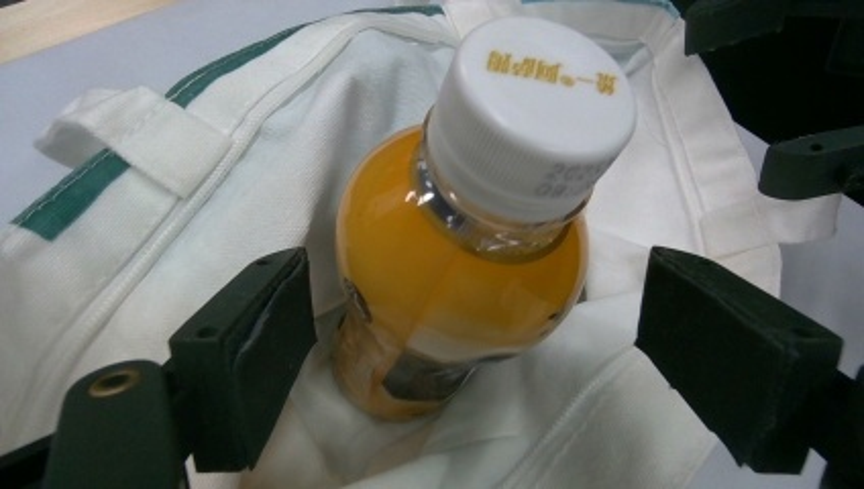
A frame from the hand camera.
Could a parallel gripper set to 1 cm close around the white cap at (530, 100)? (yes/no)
no
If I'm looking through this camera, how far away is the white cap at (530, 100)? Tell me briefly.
The camera sees the white cap at (530, 100) at a depth of 6.3 cm.
